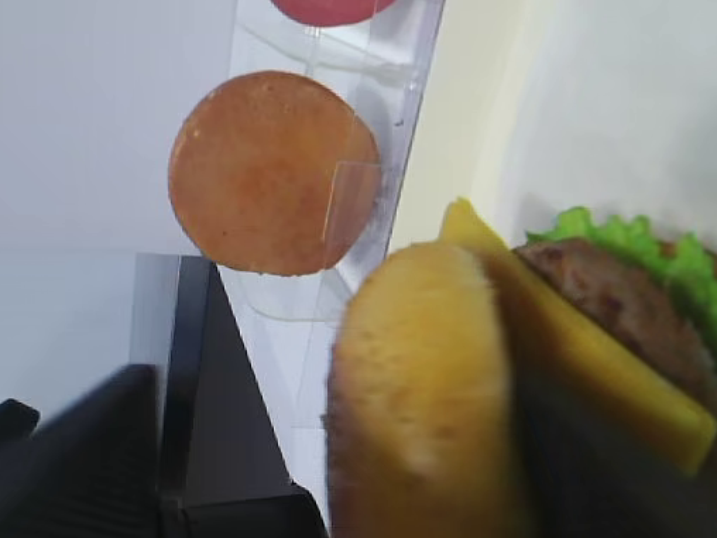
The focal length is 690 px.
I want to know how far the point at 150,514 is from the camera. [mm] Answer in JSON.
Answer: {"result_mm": 439}
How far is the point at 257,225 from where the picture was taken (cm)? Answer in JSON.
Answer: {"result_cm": 31.5}
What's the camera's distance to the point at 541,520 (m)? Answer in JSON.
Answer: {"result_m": 0.108}
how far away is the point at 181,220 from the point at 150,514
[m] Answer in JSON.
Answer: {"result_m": 0.226}
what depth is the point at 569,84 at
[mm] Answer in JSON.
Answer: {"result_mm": 209}
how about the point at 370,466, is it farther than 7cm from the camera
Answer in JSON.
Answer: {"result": true}
